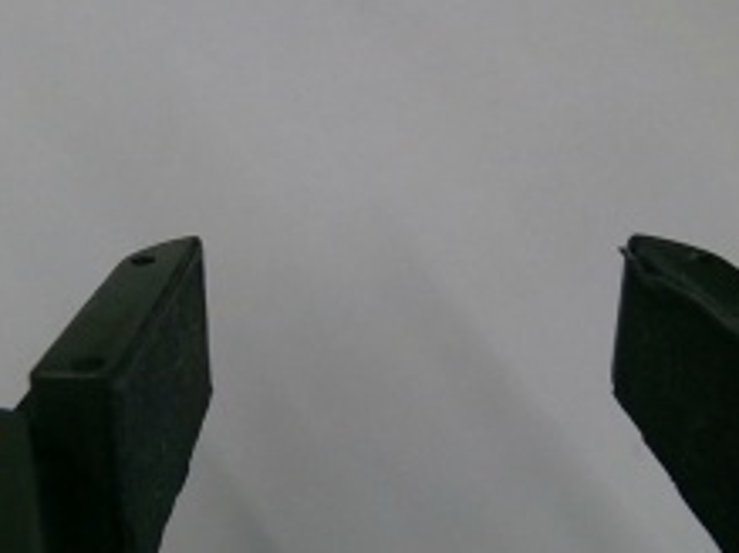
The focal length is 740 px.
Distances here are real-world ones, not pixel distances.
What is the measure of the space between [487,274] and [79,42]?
129 mm

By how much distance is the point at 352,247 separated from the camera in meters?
0.197

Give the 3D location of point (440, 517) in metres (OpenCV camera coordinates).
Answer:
(0.016, 0.056, 0.175)

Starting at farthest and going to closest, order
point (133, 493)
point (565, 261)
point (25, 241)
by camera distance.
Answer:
1. point (565, 261)
2. point (25, 241)
3. point (133, 493)

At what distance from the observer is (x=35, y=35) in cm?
18.8

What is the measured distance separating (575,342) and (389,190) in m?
0.068

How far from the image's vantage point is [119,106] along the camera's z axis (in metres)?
0.188

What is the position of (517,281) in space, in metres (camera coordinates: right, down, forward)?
(0.042, 0.001, 0.212)

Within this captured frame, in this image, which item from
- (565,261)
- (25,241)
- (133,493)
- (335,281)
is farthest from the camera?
(565,261)

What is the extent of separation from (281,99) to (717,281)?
0.148m

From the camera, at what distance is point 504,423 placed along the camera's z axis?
19.2cm

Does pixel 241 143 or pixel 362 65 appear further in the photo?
pixel 362 65

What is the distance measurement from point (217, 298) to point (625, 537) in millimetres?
119

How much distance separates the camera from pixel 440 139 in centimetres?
22.4

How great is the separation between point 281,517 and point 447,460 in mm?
43

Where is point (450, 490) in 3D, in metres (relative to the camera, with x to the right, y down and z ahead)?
(0.019, 0.051, 0.179)

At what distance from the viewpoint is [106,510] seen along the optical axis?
68 millimetres

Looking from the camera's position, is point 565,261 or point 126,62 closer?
point 126,62

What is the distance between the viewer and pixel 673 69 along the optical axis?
283mm

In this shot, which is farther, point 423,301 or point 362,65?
point 362,65

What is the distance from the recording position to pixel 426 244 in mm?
206

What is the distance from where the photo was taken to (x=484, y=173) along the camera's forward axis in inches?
8.84
